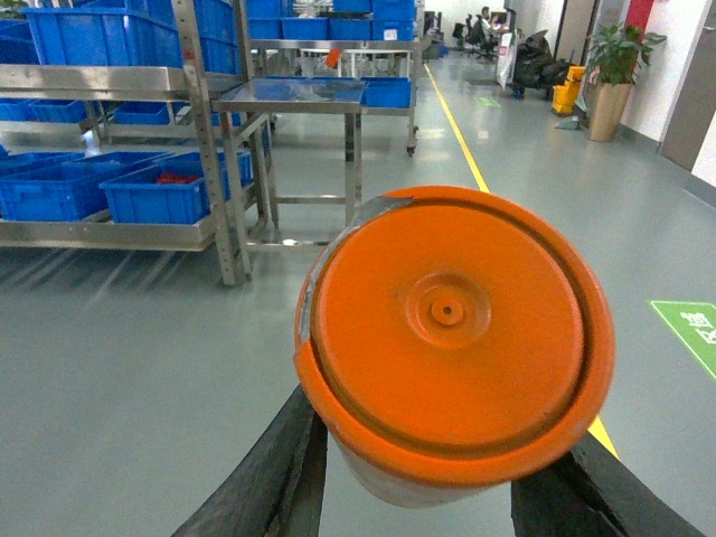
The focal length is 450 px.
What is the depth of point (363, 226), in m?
0.070
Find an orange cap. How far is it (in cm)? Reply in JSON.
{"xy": [455, 335], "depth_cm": 6.6}
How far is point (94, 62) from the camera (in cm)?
140.6
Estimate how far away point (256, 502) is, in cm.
6.1
